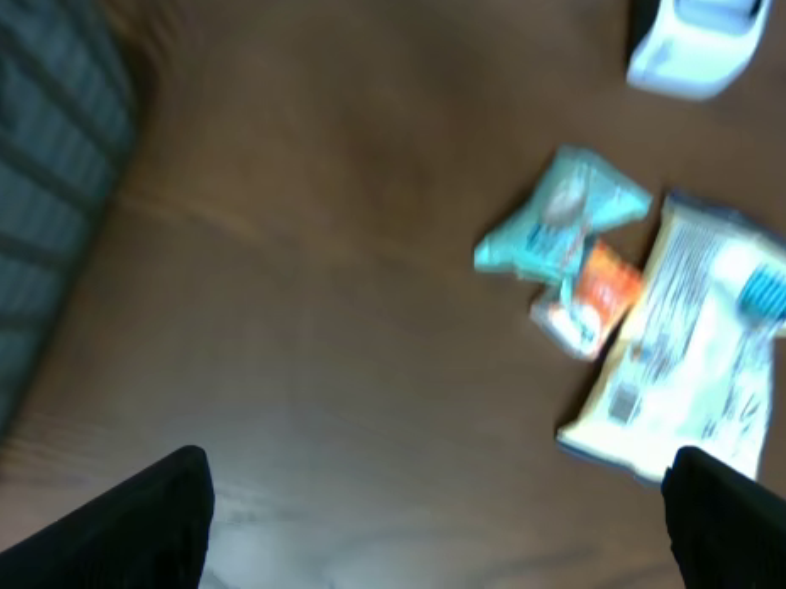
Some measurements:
**Are my fingertips within 10 centimeters of the orange snack packet at (578, 310)? Answer yes or no.**
no

**hmm, the white barcode scanner at (698, 16)... left of my hand or right? Use a full sentence.**
The side of the gripper that the white barcode scanner at (698, 16) is on is the right.

**How deep is the white barcode scanner at (698, 16) relative to the fingertips, in the gripper's pointing direction? Use a full sentence.**
Depth-wise, along the approach, the white barcode scanner at (698, 16) lies in front of the fingers by 38.4 centimeters.

**How much up-down offset separates the white barcode scanner at (698, 16) from the TCP's approach line in the tool frame? Use a full sentence.**
To bring the jaws onto the white barcode scanner at (698, 16) vertically in the wrist view, the gripper should travel 7.3 centimeters up.

